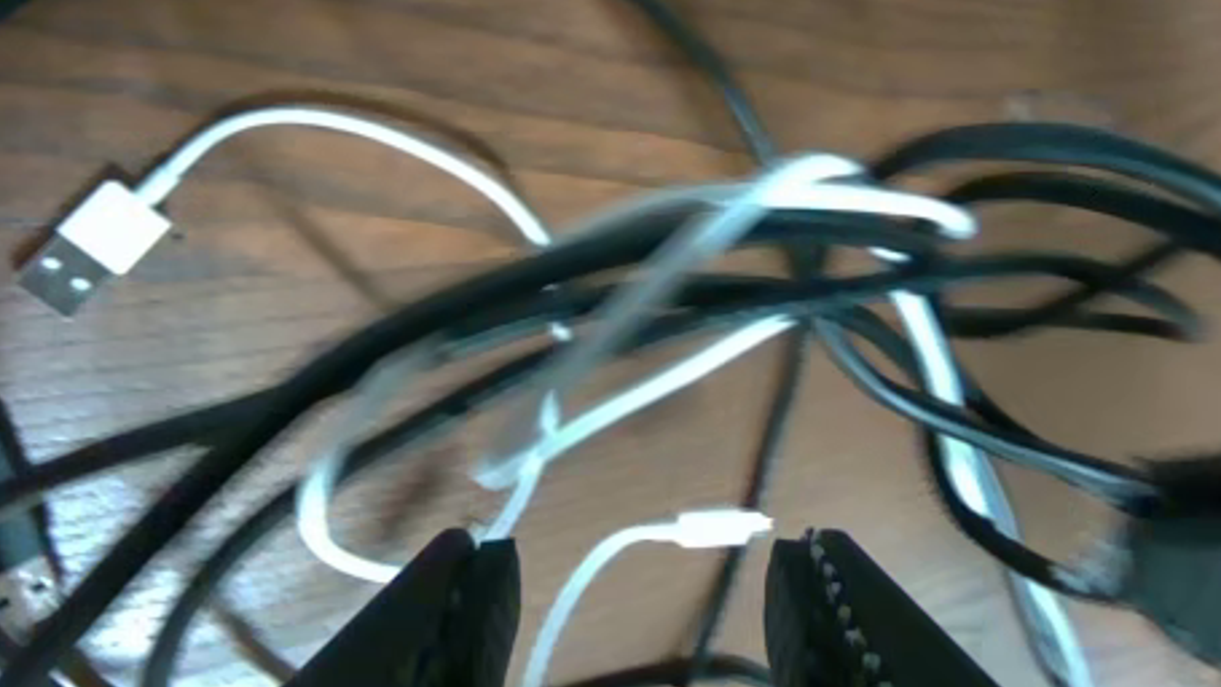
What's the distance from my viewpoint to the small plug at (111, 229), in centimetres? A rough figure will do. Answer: The small plug at (111, 229) sits 17cm from the camera.
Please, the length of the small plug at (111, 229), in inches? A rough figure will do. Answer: Tip to tip, the small plug at (111, 229) measures about 1in.
